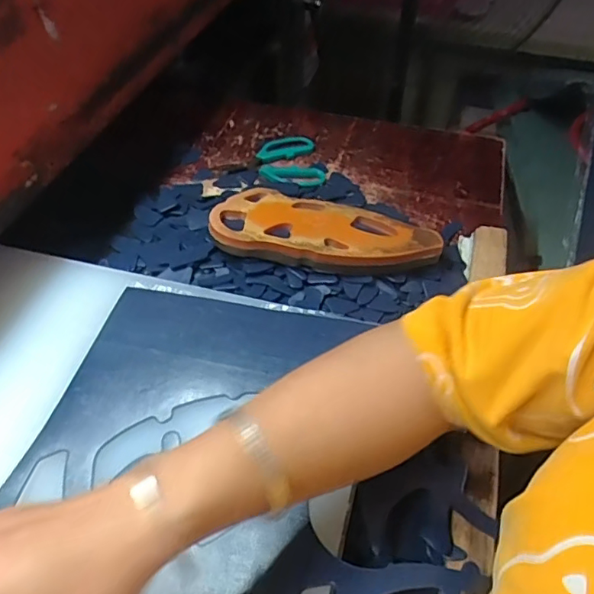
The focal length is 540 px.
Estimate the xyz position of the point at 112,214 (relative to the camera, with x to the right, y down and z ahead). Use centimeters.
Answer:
(-21.3, -9.6, 62.4)

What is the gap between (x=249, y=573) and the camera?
0.336 m

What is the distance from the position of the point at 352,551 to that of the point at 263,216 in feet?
1.094

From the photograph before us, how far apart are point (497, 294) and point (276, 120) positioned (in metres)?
0.590

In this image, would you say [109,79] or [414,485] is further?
[109,79]

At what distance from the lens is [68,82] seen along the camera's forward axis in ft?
1.764

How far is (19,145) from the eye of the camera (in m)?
0.496

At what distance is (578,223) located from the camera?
3.003 feet

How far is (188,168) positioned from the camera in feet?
2.384

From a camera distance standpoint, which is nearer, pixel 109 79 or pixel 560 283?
pixel 560 283

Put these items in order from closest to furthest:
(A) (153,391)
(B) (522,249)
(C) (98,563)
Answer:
(C) (98,563) → (A) (153,391) → (B) (522,249)

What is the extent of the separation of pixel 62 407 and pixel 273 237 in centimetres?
24.3

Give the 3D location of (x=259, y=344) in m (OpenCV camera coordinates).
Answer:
(-0.032, 0.041, 0.459)

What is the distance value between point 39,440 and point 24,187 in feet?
0.775

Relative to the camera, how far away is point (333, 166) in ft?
2.429

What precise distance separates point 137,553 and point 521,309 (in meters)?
0.215

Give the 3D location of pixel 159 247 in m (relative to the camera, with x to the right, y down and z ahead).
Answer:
(-0.150, -0.054, 0.588)

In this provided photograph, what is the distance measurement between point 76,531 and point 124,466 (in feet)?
0.581

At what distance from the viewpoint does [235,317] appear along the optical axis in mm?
482

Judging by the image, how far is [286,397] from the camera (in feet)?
0.932

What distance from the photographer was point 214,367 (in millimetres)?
440

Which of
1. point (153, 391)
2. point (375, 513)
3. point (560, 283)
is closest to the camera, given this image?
point (560, 283)

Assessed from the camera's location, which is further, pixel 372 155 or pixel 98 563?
pixel 372 155
